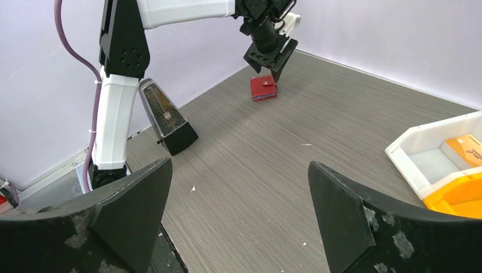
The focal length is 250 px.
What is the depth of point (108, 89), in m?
0.414
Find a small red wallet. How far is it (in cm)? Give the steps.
Location: (263, 86)
Endpoints: (251, 90), (276, 86)
Apparent size = √((276 - 251)² + (90 - 86)²) = 25 px
Actual size ≈ 7.8 cm
Distance from the camera = focal length × actual size / apparent size = 250 × 7.8 / 25 = 78.0 cm
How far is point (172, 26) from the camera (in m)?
0.758
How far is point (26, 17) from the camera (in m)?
0.554
